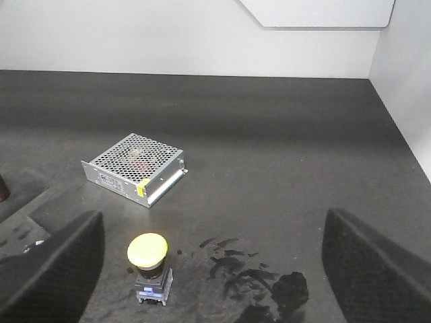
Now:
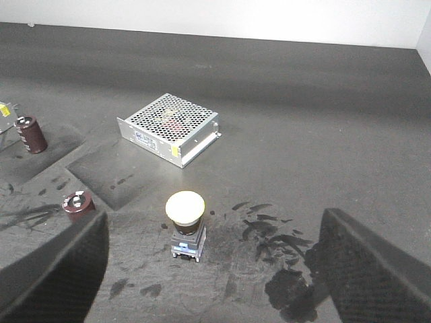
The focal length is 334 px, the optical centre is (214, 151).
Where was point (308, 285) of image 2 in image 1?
[275, 320]
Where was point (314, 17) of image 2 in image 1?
[272, 53]
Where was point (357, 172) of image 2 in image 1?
[320, 200]
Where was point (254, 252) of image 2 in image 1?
[222, 290]
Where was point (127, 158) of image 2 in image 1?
[92, 201]
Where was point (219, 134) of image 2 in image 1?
[185, 170]
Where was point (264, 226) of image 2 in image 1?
[232, 262]
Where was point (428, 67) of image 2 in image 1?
[381, 95]
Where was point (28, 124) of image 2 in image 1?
out of view
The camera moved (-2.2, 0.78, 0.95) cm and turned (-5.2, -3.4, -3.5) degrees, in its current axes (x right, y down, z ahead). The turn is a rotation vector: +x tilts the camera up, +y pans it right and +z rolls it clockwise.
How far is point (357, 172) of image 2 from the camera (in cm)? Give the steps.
In image 1: (320, 200)
Lens distortion: small
Corrected for the turn = (320, 200) rotated by (5.2, 3.4, 3.5) degrees = (339, 177)
Shift in x = 339 - 357 = -18 px
Pixels from centre = 339 - 214 = 125 px
Depth = (focal length * move right - pixels from centre * move ahead) / shift = (334 * (-2.2) - 125 * 0.95) / (-18) = (-734.8 - 118.75) / (-18) = -853.55 / (-18) = 47.4 cm
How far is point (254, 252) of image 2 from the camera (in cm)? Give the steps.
In image 1: (222, 290)
Lens distortion: small
Corrected for the turn = (222, 290) rotated by (5.2, 3.4, 3.5) degrees = (234, 257)
Shift in x = 234 - 254 = -20 px
Pixels from centre = 234 - 214 = 20 px
Depth = (focal length * move right - pixels from centre * move ahead) / shift = (334 * (-2.2) - 20 * 0.95) / (-20) = (-734.8 - 19) / (-20) = -753.8 / (-20) = 37.7 cm
